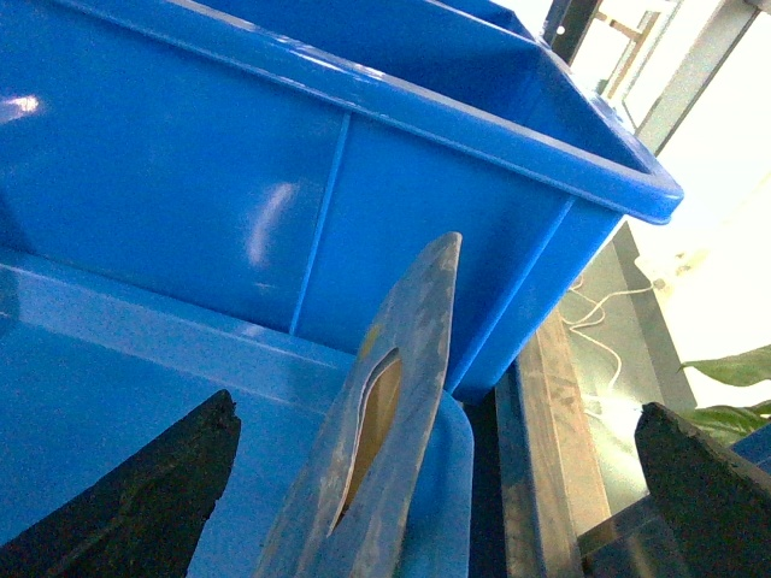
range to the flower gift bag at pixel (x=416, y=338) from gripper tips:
1.6 cm
